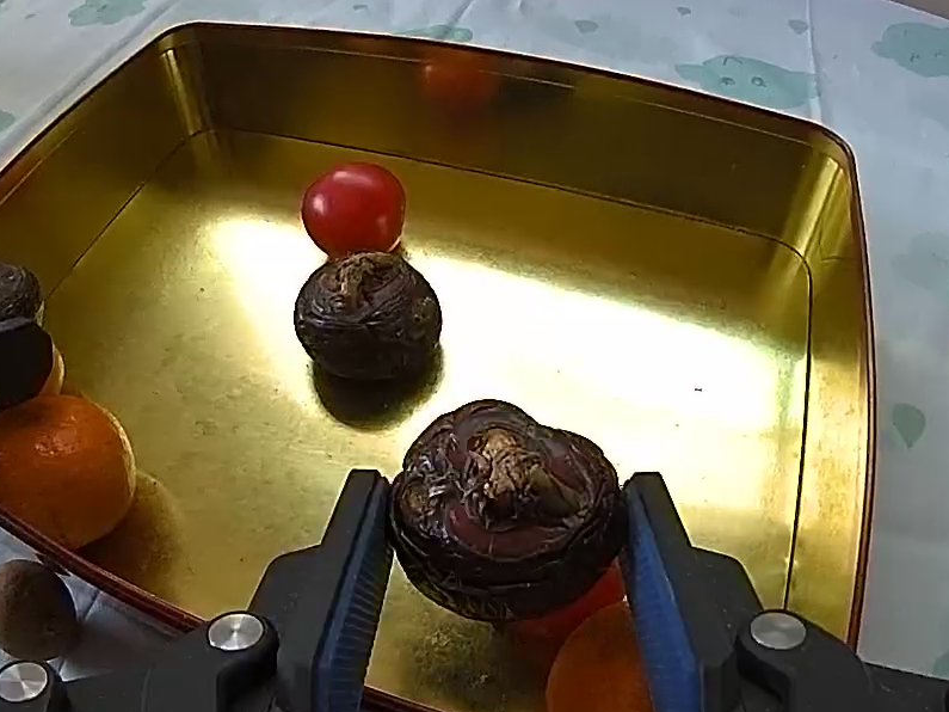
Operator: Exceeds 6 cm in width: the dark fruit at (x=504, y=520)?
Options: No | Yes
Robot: No
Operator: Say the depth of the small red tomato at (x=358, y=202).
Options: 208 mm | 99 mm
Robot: 208 mm
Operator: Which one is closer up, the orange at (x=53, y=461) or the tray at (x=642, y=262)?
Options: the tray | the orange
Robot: the orange
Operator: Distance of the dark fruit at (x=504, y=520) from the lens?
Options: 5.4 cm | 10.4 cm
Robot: 10.4 cm
